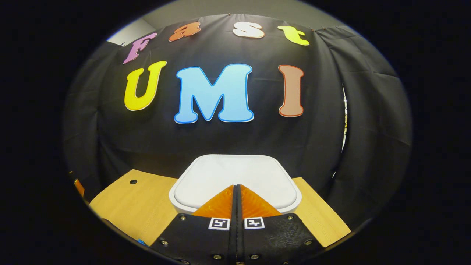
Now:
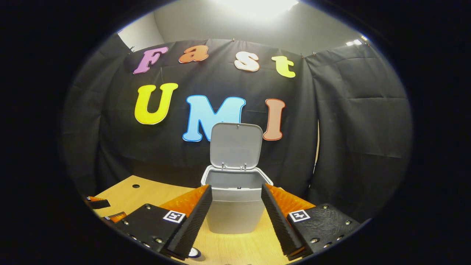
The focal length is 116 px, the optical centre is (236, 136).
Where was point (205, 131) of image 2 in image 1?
[201, 108]
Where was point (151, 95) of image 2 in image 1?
[139, 79]
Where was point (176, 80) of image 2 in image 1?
[165, 58]
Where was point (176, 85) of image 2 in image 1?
[164, 62]
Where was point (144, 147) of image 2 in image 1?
[137, 137]
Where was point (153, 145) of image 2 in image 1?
[146, 134]
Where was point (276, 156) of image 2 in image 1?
[296, 138]
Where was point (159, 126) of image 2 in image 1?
[149, 111]
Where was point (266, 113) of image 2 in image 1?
[280, 81]
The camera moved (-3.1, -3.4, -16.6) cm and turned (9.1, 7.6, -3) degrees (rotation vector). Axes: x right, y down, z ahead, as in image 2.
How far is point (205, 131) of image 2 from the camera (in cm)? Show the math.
Same point in image 1: (201, 108)
Lens distortion: too large to triangulate
Depth by eye ≈ 61.4 cm
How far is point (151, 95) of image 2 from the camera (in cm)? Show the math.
Same point in image 1: (139, 79)
Lens distortion: too large to triangulate
Depth by eye ≈ 54.2 cm
